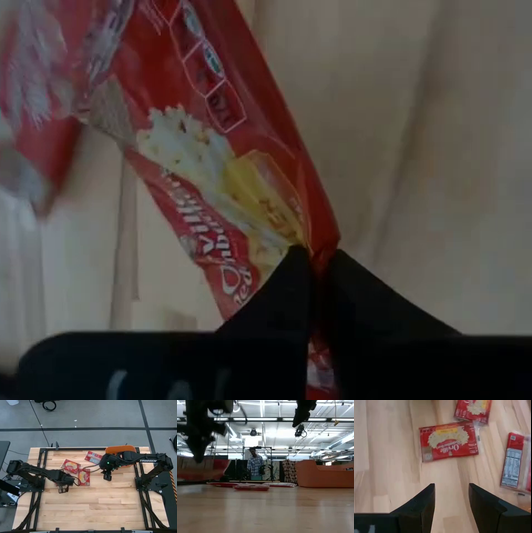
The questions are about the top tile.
**Question:** Which object lies further away from the lens, pixel 48,305 or pixel 241,192?
**Answer:** pixel 48,305

**Question:** The red popcorn bag at 217,167 — depth (millimeters)? Leave out the unit.
**Answer:** 122

**Question:** What depth does the camera see pixel 58,255 at (millimeters)? Leave out the unit.
**Answer:** 239

**Question:** Now determine: pixel 423,188 or pixel 170,308, which is farther from the camera?
**Answer:** pixel 170,308

**Question:** Need to know how much deeper pixel 206,316 is than pixel 283,333. (Unit: millimeters) Leave out the unit.
**Answer:** 166

